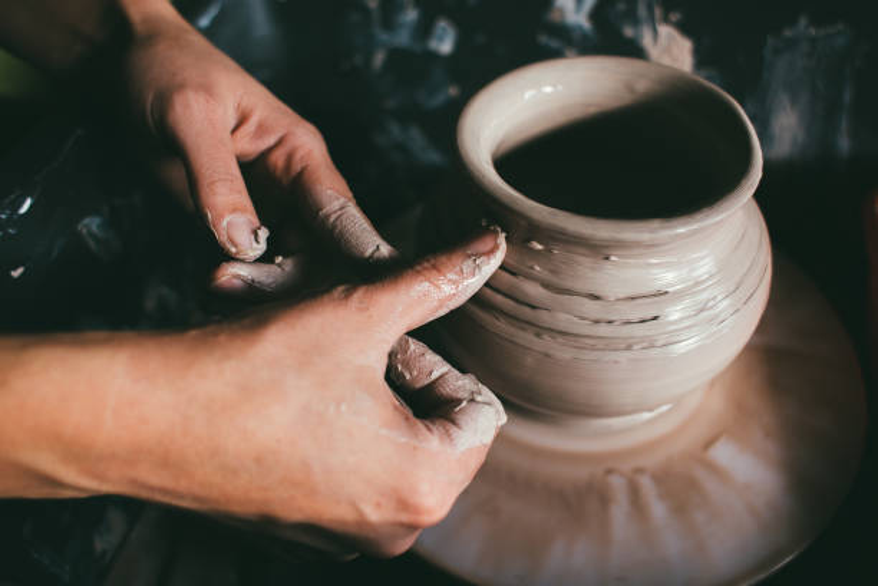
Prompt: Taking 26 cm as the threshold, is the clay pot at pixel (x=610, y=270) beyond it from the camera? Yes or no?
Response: yes

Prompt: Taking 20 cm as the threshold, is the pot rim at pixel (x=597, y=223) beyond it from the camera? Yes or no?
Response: yes

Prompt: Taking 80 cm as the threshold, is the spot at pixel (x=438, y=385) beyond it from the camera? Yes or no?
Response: no

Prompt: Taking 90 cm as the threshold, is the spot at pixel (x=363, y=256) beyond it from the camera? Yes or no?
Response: no

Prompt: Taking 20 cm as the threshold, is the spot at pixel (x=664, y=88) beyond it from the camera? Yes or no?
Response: yes

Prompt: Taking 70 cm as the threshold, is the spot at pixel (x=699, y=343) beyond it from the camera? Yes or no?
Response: no

